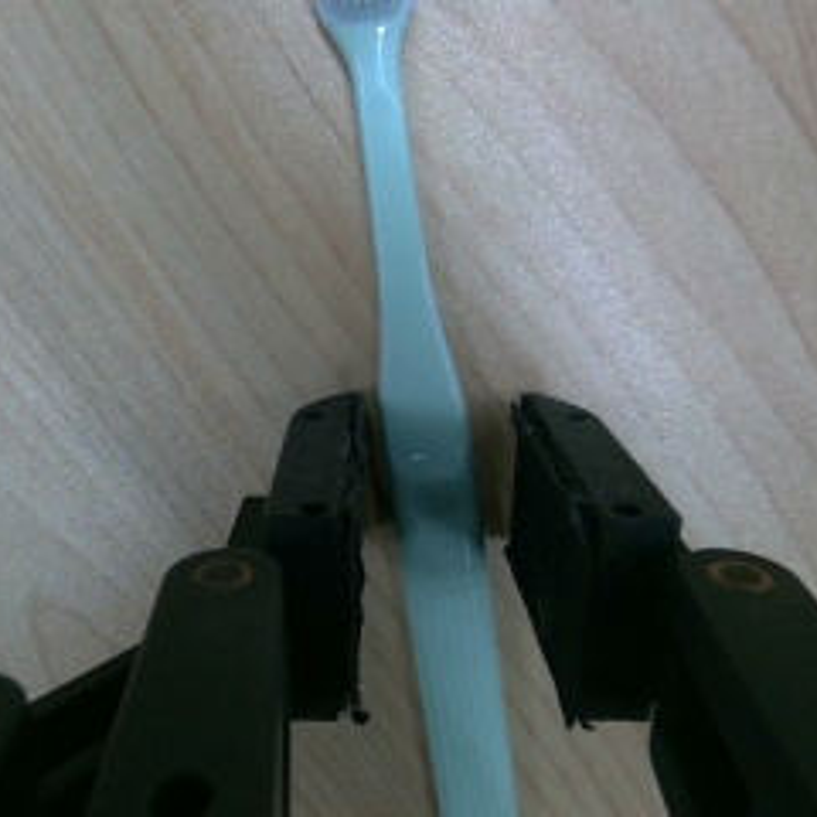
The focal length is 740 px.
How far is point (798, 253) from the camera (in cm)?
10.1
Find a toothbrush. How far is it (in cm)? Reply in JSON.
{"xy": [471, 740], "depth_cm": 11.7}
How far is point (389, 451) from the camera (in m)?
0.091
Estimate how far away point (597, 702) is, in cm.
7.4
